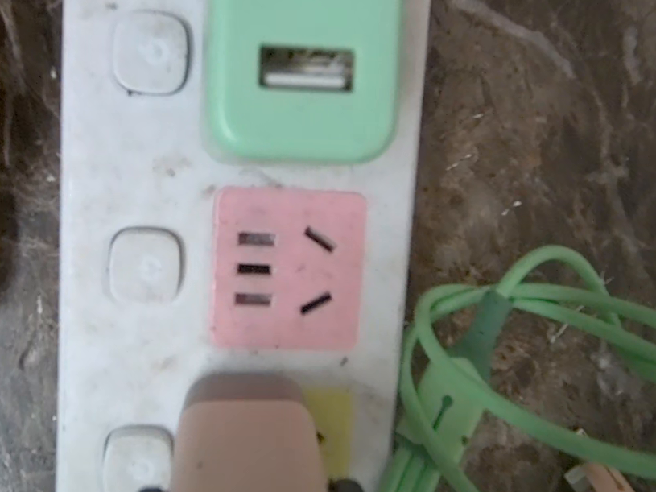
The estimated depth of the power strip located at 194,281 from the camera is 4.6 inches.
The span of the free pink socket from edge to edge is 1.3 inches.
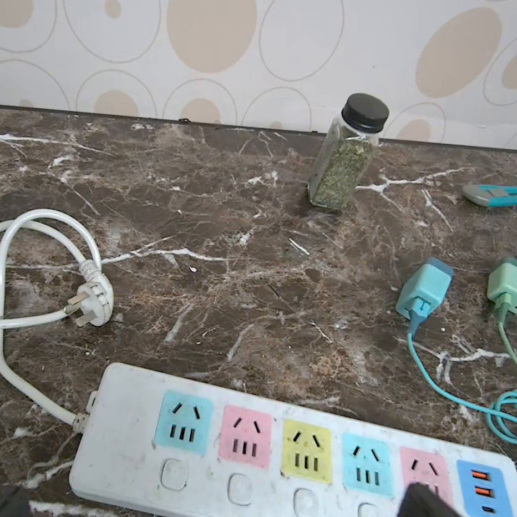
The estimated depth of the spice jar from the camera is 14.5 inches.
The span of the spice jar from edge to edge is 2.0 inches.
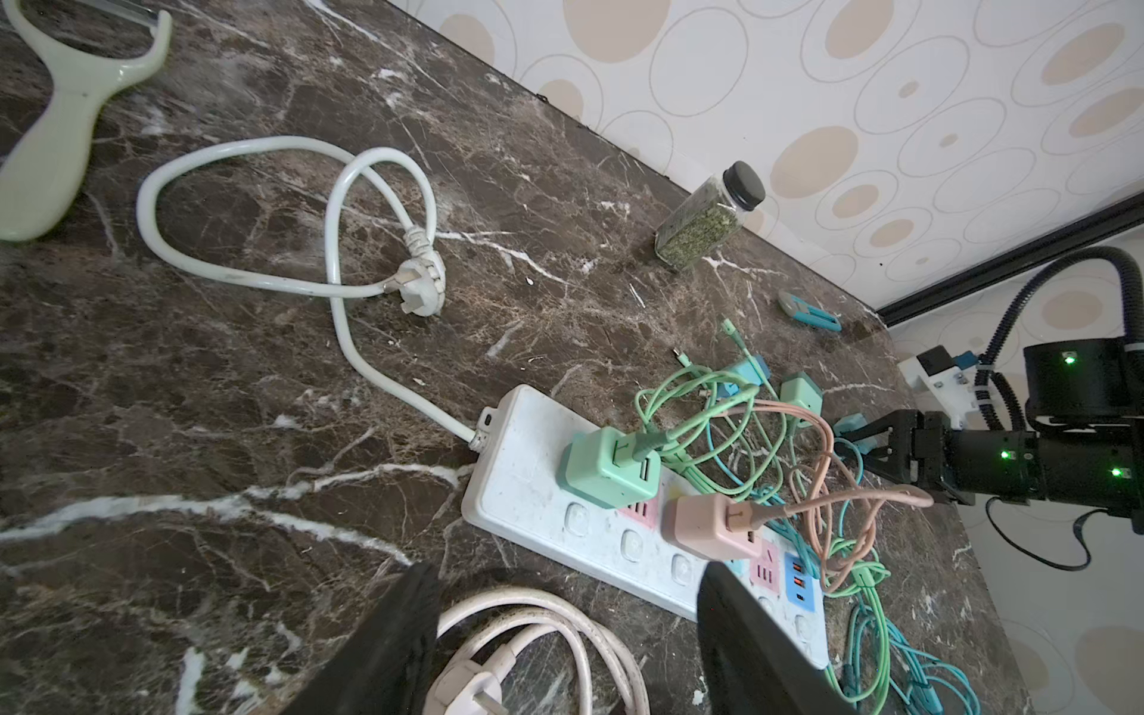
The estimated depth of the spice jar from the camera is 15.3 inches.
